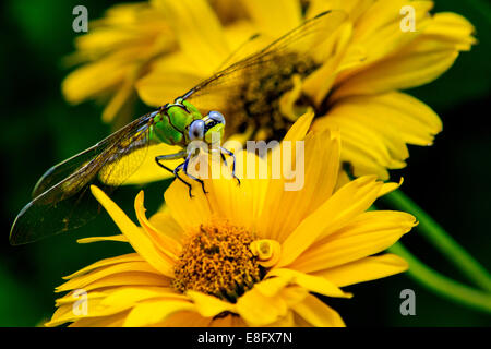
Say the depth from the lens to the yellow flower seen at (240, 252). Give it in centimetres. approx. 13.9 cm
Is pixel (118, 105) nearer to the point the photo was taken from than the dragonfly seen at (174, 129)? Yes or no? no
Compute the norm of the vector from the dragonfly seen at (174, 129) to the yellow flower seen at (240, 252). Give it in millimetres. approx. 27 mm
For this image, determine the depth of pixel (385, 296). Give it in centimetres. approx. 17.9 cm
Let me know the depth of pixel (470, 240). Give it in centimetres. approx. 18.6 cm
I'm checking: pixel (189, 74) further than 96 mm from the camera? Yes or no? yes
